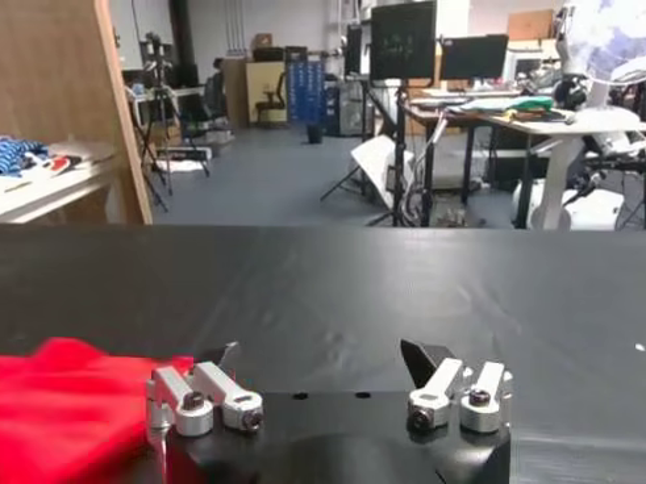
- Need the farther of point (478, 321) and point (617, 113) from the camera.
- point (617, 113)
- Do you think point (225, 21) or point (628, 46) is closer to the camera?
- point (628, 46)
- Give me the range from the camera to point (600, 463).
- roughly 250 millimeters
- What distance separates point (38, 204) from the camera?
- roughly 893 millimeters
- What distance separates point (91, 191) from the camera?
- roughly 1091 millimeters
- Estimate the true distance between point (225, 21) and point (600, 463).
- roughly 7430 millimeters
